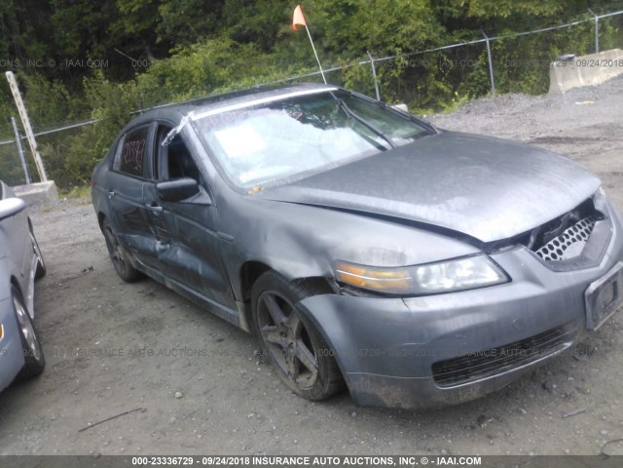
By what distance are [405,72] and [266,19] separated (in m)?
6.49

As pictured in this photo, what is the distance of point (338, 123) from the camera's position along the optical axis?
171 inches

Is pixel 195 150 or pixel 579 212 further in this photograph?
pixel 195 150

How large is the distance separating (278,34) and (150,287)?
15.0 metres

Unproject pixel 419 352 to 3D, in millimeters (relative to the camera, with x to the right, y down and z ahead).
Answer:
(484, 532, 2787)

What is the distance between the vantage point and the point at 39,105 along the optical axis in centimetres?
1716

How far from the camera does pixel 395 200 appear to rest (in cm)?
317

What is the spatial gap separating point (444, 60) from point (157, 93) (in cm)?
751

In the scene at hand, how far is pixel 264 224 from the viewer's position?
343 centimetres

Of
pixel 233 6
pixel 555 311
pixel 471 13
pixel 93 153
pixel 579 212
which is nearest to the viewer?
pixel 555 311

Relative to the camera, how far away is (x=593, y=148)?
8.45 meters

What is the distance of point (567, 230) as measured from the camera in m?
3.19

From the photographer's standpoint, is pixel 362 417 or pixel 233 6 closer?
pixel 362 417

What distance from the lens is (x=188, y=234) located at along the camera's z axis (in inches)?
164

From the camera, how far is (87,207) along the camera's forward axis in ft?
35.4

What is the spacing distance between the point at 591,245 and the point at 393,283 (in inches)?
44.7

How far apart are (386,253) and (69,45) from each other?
2598 centimetres

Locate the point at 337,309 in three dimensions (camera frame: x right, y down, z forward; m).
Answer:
(0.12, 0.36, 2.98)

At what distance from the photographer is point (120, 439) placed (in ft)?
11.5

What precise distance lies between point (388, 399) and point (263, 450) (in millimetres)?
739

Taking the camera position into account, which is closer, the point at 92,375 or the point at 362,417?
the point at 362,417

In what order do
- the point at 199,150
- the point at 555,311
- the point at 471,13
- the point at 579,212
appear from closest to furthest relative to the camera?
the point at 555,311 < the point at 579,212 < the point at 199,150 < the point at 471,13

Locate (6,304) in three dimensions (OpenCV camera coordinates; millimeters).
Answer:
(-1895, 438, 3850)
